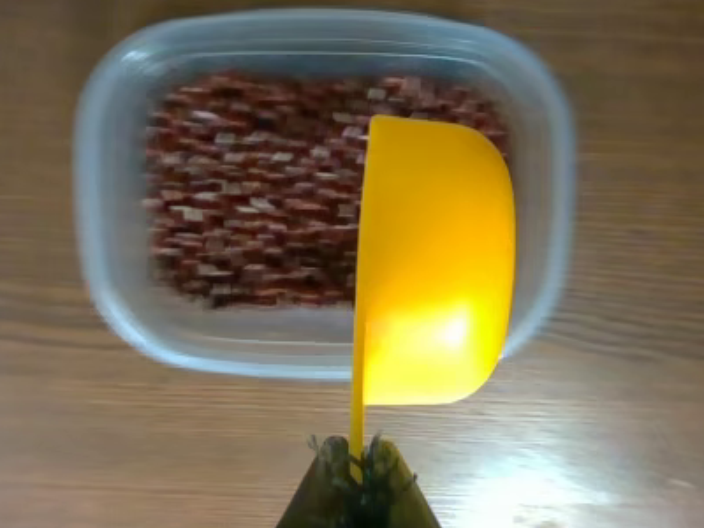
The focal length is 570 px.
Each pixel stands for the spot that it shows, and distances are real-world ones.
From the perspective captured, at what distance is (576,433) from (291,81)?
211 millimetres

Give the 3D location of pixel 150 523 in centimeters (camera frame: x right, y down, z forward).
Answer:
(-9.9, 12.8, 28.5)

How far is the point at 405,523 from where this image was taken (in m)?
0.064

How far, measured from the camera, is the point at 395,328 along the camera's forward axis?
0.329ft

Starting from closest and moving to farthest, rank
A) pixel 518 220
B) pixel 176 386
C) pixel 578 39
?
1. pixel 518 220
2. pixel 578 39
3. pixel 176 386

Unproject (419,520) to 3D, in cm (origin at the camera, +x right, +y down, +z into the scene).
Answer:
(0.8, 2.9, 6.6)

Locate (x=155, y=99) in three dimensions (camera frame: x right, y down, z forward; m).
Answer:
(-0.068, -0.057, 0.198)

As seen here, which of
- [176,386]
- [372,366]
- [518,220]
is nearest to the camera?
[372,366]

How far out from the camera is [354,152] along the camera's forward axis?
0.212 meters

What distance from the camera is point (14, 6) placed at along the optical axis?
24.9 centimetres

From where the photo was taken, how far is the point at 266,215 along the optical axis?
214mm

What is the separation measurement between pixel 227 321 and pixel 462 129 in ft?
0.429

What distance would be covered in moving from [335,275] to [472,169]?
0.115 m

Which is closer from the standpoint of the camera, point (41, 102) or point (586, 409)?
point (41, 102)

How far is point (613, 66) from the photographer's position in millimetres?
251

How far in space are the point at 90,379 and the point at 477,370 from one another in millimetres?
224

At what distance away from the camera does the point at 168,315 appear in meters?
0.212

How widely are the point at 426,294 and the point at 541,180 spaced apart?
10.9 centimetres

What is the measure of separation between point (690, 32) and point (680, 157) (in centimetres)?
5.6

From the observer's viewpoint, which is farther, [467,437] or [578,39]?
[467,437]

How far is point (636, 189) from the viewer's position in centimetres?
26.0

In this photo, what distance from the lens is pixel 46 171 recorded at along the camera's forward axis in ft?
0.851
